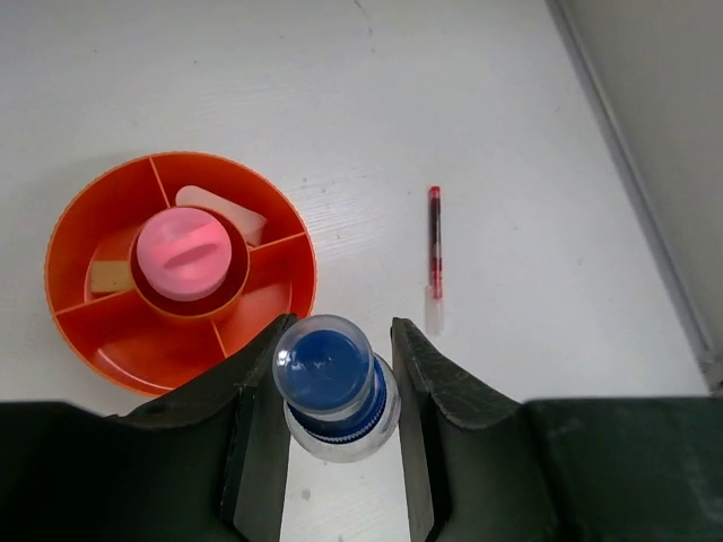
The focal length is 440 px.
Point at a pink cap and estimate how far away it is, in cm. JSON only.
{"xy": [184, 245], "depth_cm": 19.7}
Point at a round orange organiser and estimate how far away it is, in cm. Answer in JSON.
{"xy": [149, 341], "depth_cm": 29.7}
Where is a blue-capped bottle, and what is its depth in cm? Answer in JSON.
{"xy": [337, 386], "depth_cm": 8.8}
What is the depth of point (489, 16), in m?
0.507
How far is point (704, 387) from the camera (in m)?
0.507
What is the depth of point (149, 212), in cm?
30.8
